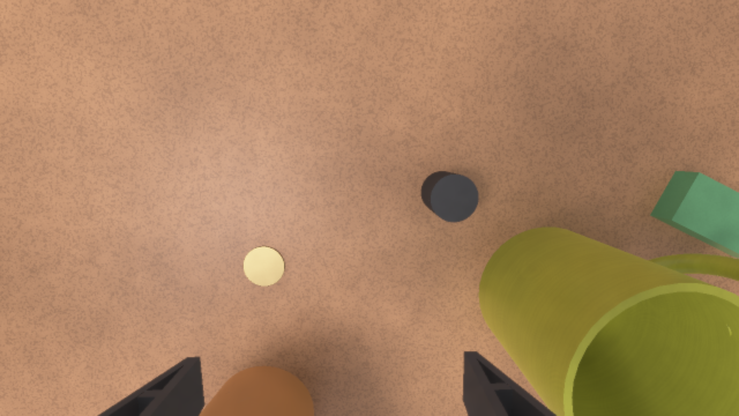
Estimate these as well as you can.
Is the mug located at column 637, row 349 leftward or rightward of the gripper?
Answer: Right.
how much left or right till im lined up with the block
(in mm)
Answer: 189 millimeters to the right.
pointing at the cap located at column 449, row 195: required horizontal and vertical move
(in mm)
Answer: 49 millimeters to the right; 36 millimeters up.
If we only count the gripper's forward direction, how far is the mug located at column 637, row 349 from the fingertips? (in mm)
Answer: 85 millimeters.
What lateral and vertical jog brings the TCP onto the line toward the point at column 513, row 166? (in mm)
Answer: 91 millimeters to the right; 48 millimeters up.
